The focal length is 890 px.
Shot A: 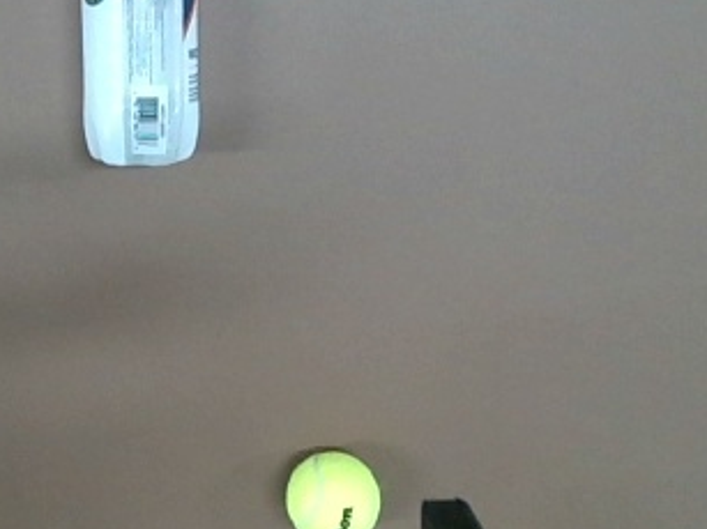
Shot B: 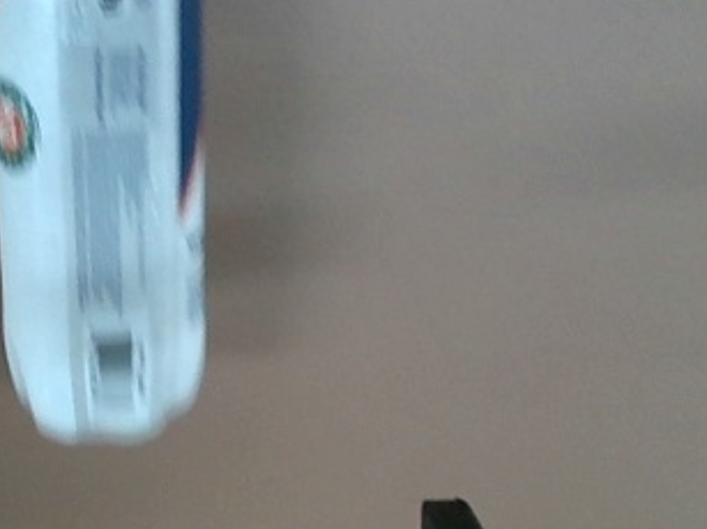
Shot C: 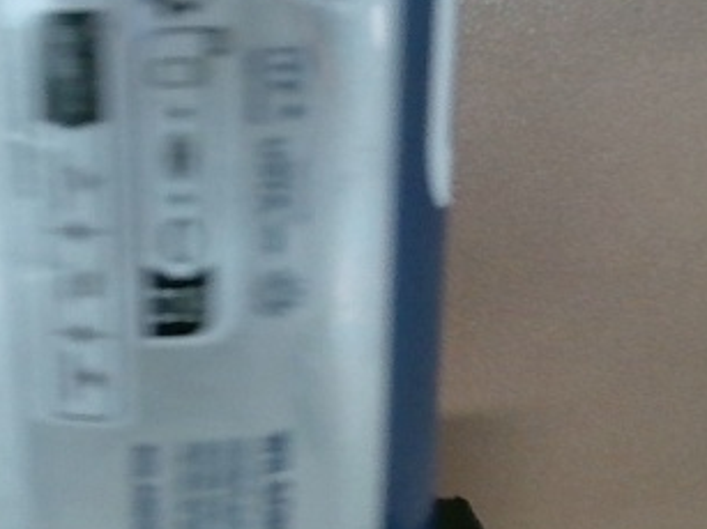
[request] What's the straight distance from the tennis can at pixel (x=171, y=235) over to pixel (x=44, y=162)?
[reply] About 0.6 inches
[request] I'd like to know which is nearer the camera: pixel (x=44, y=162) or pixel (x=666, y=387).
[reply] Pixel (x=44, y=162)
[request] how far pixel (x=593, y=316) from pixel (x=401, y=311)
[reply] About 2.6 inches
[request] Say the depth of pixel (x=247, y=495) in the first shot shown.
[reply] About 27.4 inches
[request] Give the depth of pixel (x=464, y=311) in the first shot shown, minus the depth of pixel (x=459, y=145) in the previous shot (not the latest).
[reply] 12.5 inches
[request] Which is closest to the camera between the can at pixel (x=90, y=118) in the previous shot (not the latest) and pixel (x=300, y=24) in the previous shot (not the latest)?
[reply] The can at pixel (x=90, y=118) in the previous shot (not the latest)
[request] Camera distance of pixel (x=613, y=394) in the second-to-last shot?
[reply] About 16.1 inches
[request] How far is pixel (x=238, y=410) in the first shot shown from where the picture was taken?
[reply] About 26.5 inches
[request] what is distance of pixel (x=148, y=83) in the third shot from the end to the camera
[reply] About 21.0 inches
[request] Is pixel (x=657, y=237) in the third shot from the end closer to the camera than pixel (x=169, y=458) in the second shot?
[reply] No
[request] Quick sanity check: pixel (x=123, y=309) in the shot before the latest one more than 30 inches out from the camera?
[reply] No
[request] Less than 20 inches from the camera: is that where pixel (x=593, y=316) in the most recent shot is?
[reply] Yes
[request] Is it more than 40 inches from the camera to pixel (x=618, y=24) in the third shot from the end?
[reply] No
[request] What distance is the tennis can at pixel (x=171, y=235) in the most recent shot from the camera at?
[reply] About 3.4 inches
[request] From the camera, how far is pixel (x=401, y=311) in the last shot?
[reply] About 4.3 inches
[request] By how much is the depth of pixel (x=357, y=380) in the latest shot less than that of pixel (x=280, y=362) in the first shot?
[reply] 22.2 inches
